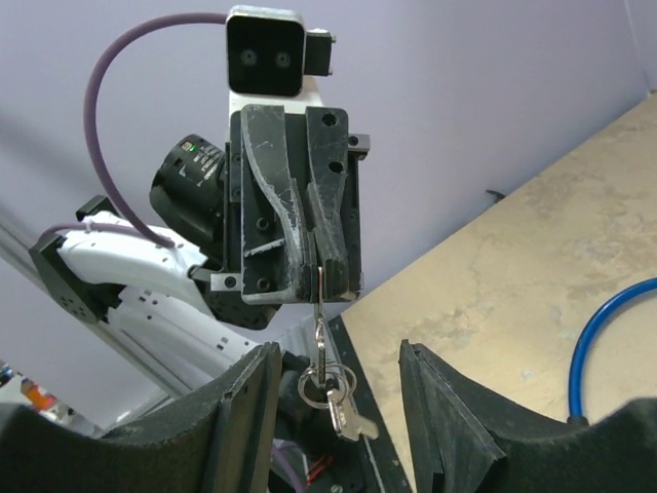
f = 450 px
Question: How far off is the spot at 120,346 from the spot at 436,72 in millimetres? Number only.
Answer: 698

Question: Say whether the spot at 302,295 is located less than 70 millimeters from the camera that shot this.
Answer: No

Question: Identify the one closer to the camera: the spot at 262,399 or the spot at 436,72.
Answer: spot at 262,399

Question: At what distance from the camera does the spot at 390,394 appear in millimetres? Number only.
Answer: 609

Question: In three-dimensional space, how far apart are the spot at 355,445 and the spot at 262,399 in millimetres? Number only.
Answer: 512

Question: Is the spot at 120,346 more in the foreground than the spot at 355,445?
Answer: No

Question: What's the range from the camera to the spot at 368,182 in millimetres? Number only.
Answer: 777

Question: How far is the spot at 368,182 away from the spot at 302,295 in millimetres? Number only.
Answer: 644

